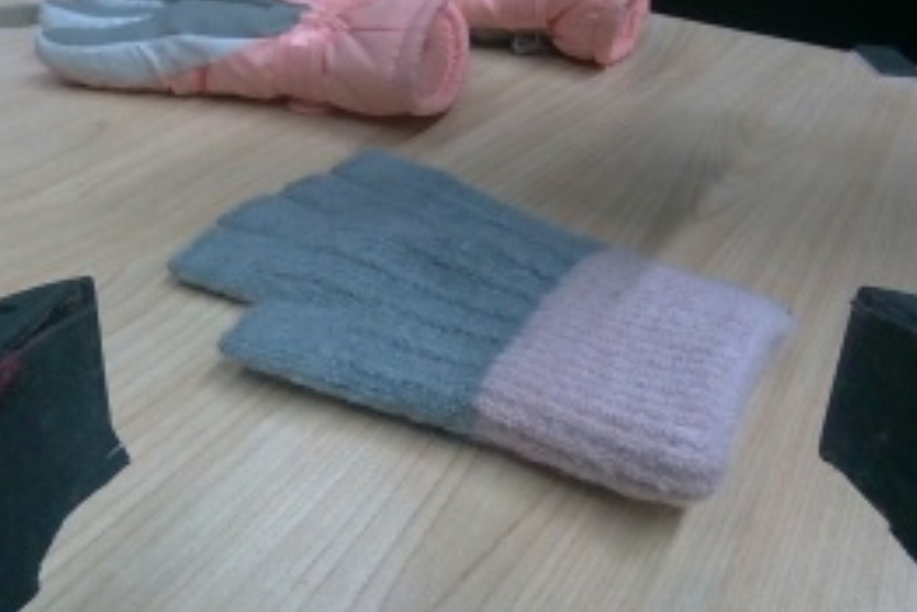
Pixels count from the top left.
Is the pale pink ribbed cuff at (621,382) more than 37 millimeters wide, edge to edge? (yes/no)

Yes.

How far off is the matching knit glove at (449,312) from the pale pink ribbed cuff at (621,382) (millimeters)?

48

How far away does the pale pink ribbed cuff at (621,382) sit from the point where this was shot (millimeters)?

166

